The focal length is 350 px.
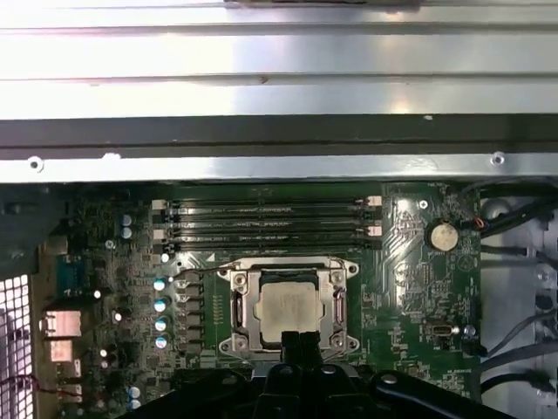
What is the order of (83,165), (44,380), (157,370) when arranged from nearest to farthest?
1. (83,165)
2. (44,380)
3. (157,370)

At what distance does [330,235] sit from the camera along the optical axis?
25.0 centimetres

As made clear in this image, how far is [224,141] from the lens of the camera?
0.101 meters

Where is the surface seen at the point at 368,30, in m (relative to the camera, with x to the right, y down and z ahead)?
(0.073, -0.146, 0.275)

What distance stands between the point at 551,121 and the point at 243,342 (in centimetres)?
21.6

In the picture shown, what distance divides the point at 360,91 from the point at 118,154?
22.3 centimetres

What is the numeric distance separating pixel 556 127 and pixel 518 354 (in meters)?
0.170

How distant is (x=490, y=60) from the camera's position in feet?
0.898

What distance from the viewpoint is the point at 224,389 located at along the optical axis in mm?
105

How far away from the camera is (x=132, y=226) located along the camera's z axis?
0.249 m

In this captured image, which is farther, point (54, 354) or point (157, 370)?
point (157, 370)

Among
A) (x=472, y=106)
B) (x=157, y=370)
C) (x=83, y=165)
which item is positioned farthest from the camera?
(x=472, y=106)

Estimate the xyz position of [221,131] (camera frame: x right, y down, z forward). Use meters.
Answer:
(-0.016, -0.024, 0.101)

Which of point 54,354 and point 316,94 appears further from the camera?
point 316,94

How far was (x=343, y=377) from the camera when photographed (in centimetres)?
11.0

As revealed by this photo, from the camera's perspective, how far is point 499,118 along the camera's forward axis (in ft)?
0.334

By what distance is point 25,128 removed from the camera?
0.101m

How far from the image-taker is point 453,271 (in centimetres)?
25.4

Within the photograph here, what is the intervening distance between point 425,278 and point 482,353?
0.065 metres

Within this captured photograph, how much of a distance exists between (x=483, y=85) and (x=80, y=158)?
296 millimetres

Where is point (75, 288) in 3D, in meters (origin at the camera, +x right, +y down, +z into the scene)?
(-0.144, 0.054, 0.245)

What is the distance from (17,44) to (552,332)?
47.2cm

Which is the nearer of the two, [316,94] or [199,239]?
[199,239]
